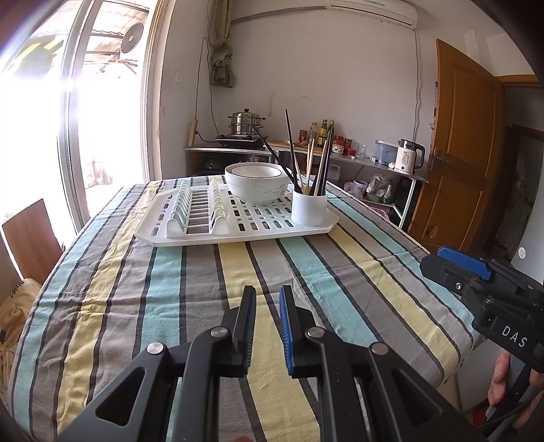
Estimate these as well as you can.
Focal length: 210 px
Input: Estimate the real-world distance between the surface at (184, 120) and the surface at (306, 340). Measure in meters. Round it.
Output: 1.7 m
Input: Determine whether the surface at (198, 341) or the surface at (427, 205) is closer to the camera.
Output: The surface at (198, 341)
Input: Give me the range from the camera to the surface at (207, 137). Measure in meters. Round it.
Output: 1.7 m
Input: Does the surface at (184, 120) or the surface at (257, 378) sit farther from the camera?
Output: The surface at (184, 120)
Input: So how far away from us is the surface at (372, 85) in this picture, in meters? Round it.
Output: 1.3 m
